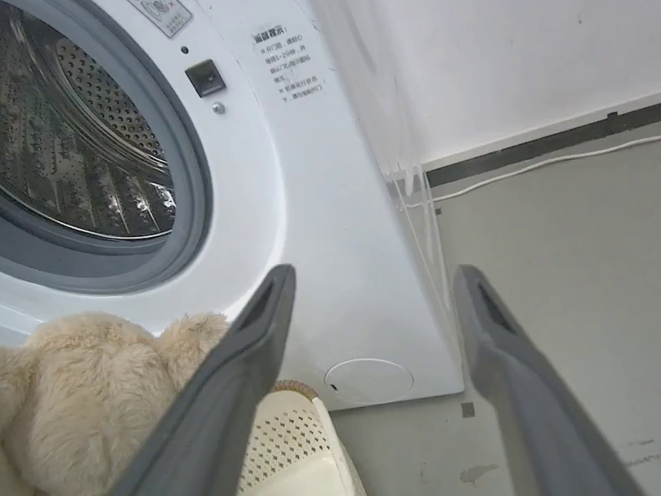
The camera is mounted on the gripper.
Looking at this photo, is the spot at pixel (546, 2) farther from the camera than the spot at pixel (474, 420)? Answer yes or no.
Yes.
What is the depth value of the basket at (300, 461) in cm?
About 55.2 centimetres.
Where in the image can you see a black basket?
Not visible.
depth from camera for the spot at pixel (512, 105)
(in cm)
About 78.2 centimetres.
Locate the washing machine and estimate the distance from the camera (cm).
(300, 191), 33.1 centimetres
